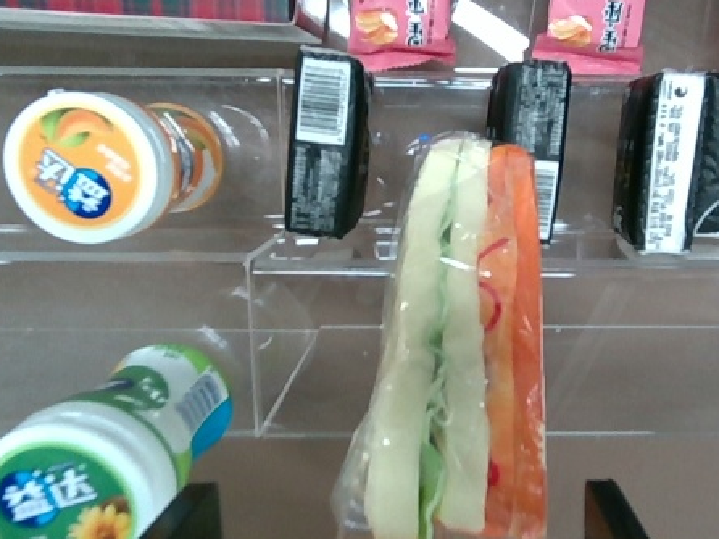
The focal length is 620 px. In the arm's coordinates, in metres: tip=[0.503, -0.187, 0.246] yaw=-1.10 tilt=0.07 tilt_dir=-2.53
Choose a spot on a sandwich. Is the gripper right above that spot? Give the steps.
Sandwich: pixel (453, 355)
Going straight down, the gripper lands at: (410, 461)
Offset right in the picture: about 0.012 m
Offset up in the picture: about 0.021 m
Picture right, in the arm's axes = (cos(yaw), sin(yaw)) = (cos(-1.10), sin(-1.10)) = (0.454, -0.891)
Picture up, in the arm's axes = (-sin(yaw), cos(yaw)) = (0.891, 0.454)
Move = offset right * picture right + offset up * picture up = 0.012 * (0.454, -0.891) + 0.021 * (0.891, 0.454) = (0.024, -0.001) m
New position = tip + move = (0.503, -0.187) + (0.024, -0.001) = (0.527, -0.188) m
Distance to move = sqrt(0.024^2 + (-0.001)^2) = 0.024 m
Lined up (within 0.02 m)? 0.024 >= 0.02, so no
